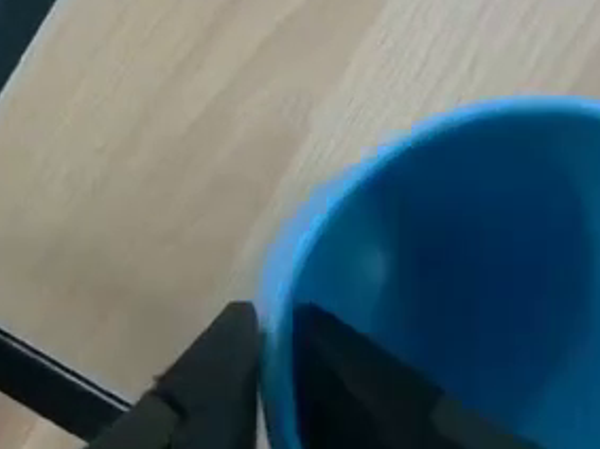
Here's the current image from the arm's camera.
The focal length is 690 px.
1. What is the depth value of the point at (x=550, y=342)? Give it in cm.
approx. 14.6cm
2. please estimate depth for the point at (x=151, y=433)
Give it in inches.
approx. 2.5in
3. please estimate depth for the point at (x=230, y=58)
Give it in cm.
approx. 19.4cm
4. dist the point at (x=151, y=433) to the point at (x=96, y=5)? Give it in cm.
approx. 15.6cm
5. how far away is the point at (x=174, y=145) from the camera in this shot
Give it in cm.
approx. 19.2cm
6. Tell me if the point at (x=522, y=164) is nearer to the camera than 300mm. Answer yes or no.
yes
